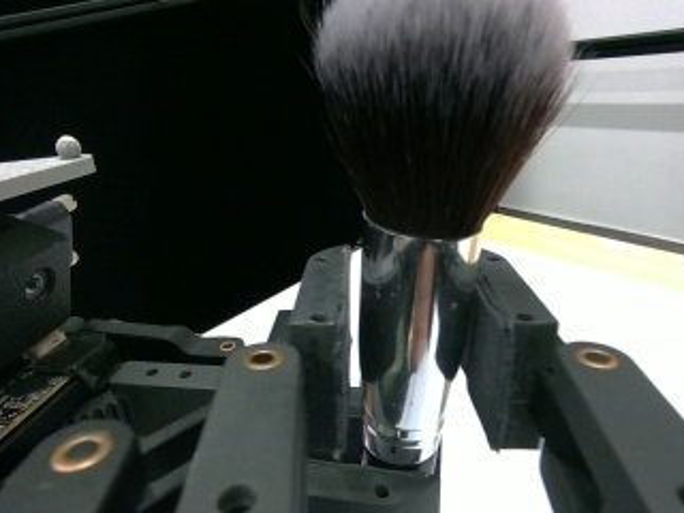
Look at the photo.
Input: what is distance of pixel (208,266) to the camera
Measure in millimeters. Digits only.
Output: 1341
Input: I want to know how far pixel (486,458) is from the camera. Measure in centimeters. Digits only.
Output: 28.3
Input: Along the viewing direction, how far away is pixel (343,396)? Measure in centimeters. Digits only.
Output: 8.2
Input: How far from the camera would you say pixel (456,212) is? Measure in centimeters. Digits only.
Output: 7.5
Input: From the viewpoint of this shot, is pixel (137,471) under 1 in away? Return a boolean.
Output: False
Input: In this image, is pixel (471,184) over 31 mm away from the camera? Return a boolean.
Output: True
